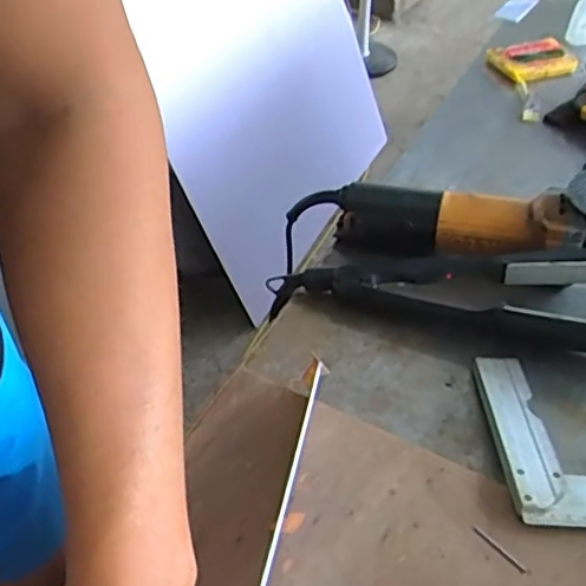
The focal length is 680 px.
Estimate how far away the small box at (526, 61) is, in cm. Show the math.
Edges: (493, 68), (572, 53)
Physical size ≈ 10.6 cm
Size in pixels = √((572 - 493)² + (68 - 53)²) = 80 px
Distance from the camera = focal length × physical size / size in pixels = 680 × 10.6 / 80 = 90.1 cm
